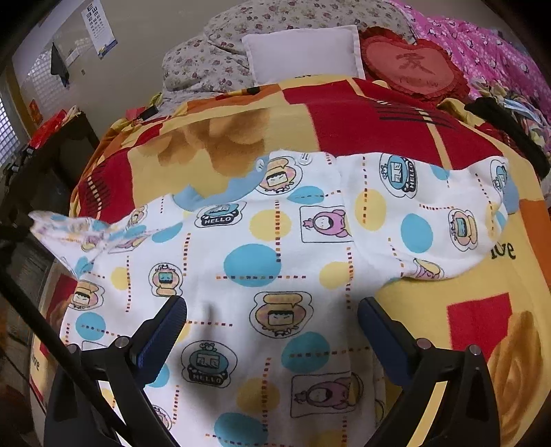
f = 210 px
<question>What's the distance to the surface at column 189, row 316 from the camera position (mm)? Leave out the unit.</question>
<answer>142</answer>
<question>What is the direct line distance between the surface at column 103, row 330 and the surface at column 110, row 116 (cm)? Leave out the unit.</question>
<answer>161.6</answer>
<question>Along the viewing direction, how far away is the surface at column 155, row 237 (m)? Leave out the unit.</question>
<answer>0.161</answer>
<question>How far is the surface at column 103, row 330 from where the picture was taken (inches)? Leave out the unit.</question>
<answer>4.5</answer>
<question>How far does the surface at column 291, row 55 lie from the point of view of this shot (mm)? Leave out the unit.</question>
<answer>468</answer>
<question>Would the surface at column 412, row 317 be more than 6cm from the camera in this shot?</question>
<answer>yes</answer>
